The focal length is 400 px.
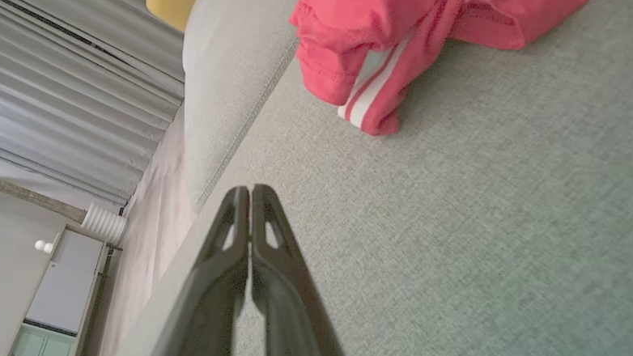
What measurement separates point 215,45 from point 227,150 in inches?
16.97

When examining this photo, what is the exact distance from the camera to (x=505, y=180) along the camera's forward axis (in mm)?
165

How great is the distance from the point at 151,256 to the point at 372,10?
221.4 cm

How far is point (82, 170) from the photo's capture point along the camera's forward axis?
12.073ft

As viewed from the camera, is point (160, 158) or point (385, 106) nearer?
point (385, 106)

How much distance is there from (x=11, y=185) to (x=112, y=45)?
148.1 centimetres

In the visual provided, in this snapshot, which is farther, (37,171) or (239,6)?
(37,171)

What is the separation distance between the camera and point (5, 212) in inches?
115.30

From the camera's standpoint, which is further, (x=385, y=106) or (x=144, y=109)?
(x=144, y=109)

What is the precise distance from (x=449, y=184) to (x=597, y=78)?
0.207 feet

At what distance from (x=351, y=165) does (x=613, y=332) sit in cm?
13.9

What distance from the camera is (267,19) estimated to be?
2.093 ft

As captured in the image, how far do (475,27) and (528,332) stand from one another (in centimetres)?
13.0

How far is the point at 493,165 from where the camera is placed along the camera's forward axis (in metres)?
0.172

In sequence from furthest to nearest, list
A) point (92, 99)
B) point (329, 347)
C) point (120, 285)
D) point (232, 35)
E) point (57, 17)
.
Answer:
point (92, 99) → point (57, 17) → point (120, 285) → point (232, 35) → point (329, 347)

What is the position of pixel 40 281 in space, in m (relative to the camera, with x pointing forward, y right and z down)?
(2.287, -1.742, 0.671)

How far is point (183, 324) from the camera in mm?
63

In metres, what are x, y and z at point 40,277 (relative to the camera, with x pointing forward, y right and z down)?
(2.312, -1.767, 0.647)

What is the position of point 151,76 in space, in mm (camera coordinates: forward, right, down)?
(3479, -1517, -946)

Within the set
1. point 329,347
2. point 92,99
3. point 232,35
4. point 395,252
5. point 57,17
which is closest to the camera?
point 329,347

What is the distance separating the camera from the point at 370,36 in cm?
18.0

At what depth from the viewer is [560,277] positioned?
0.459 ft

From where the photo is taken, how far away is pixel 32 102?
10.739ft
